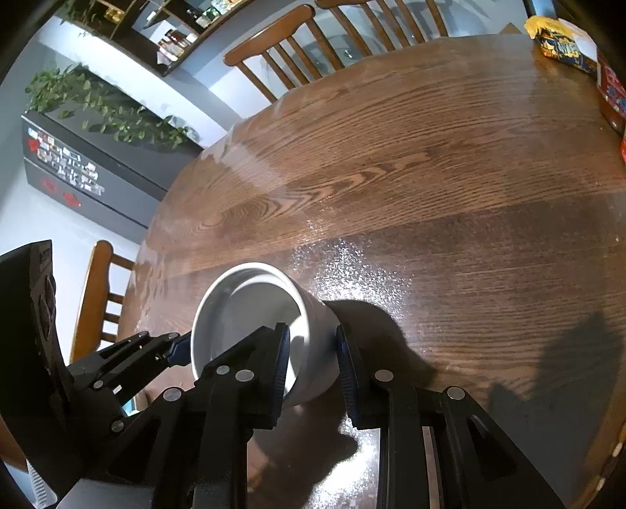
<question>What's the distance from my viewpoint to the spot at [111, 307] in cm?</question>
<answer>94.4 centimeters</answer>
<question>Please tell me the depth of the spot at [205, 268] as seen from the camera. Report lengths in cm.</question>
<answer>28.2 centimeters</answer>
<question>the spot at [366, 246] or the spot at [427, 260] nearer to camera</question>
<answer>the spot at [427, 260]</answer>
